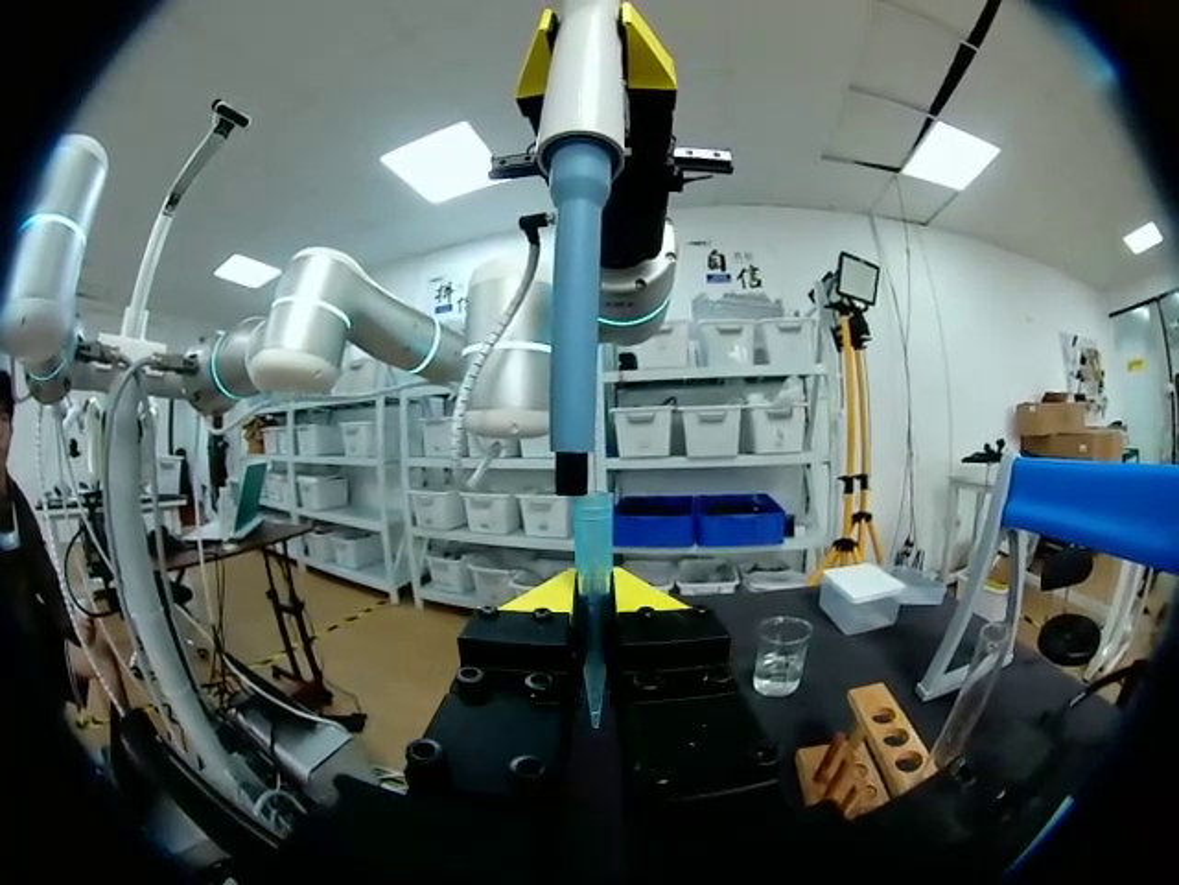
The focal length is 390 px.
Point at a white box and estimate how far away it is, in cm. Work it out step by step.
Location: (640, 424)
Edges: (616, 431), (669, 431)
Size in the image = 669 - 616 = 53 px
Physical size ~ 24.7 cm
Distance from the camera = focal length * physical size / size in the image = 390 * 24.7 / 53 = 181.8 cm
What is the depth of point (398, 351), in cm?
52.8
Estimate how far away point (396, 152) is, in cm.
149.3
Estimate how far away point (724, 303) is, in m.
2.26
